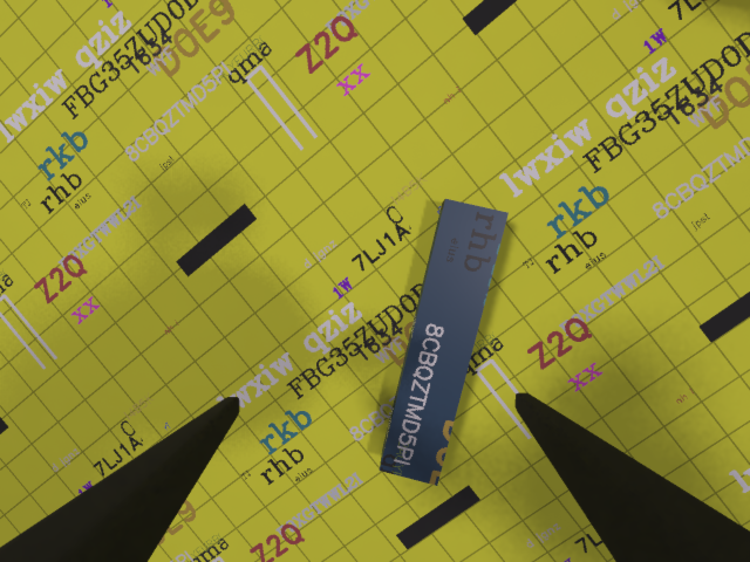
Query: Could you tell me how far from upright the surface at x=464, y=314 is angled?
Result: 90 deg.
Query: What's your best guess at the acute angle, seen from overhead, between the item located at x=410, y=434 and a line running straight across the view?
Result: 77 deg.
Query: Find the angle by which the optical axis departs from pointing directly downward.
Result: 7 deg.
